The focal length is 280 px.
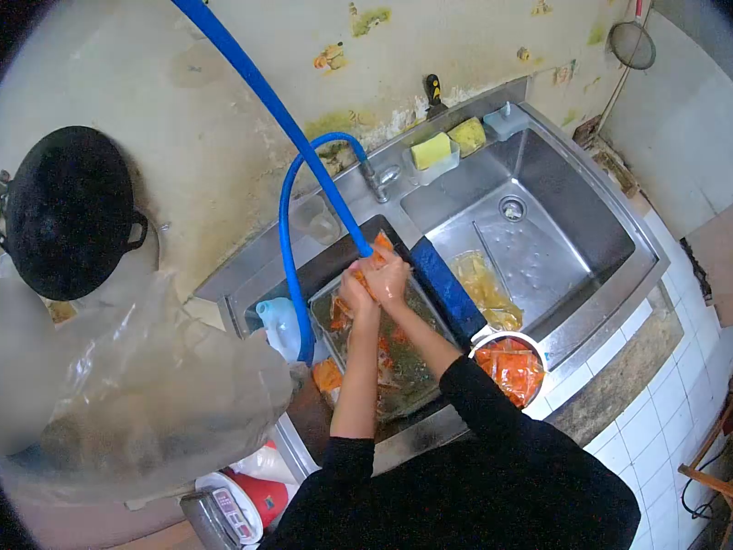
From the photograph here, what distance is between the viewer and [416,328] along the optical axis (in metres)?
0.457

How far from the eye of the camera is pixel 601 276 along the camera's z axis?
2.458 ft

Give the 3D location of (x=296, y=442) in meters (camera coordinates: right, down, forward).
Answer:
(-0.191, 0.434, 0.628)

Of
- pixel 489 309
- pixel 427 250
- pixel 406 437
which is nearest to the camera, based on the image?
pixel 406 437

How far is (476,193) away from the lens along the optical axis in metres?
1.005

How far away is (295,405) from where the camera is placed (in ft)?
2.286

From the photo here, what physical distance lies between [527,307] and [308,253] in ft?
2.314

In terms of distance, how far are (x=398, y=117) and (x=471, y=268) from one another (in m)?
0.550

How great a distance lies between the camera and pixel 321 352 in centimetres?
88.2

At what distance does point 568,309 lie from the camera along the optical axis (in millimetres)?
784

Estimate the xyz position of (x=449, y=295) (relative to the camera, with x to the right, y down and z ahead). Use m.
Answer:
(0.187, 0.045, 0.616)

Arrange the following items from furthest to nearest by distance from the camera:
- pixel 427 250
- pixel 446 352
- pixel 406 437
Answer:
1. pixel 427 250
2. pixel 406 437
3. pixel 446 352

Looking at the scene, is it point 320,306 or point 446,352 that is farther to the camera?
point 320,306

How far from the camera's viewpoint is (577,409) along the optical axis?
1.023 metres

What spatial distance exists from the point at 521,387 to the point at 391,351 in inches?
15.64

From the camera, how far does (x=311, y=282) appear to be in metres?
0.857

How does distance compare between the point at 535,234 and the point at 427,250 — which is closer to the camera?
the point at 427,250

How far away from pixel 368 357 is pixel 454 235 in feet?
2.195

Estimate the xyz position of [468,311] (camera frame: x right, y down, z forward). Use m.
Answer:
(0.225, 0.079, 0.592)

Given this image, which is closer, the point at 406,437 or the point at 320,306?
the point at 406,437

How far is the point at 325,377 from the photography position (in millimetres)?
912

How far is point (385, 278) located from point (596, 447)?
1523 mm

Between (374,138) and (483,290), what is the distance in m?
0.574
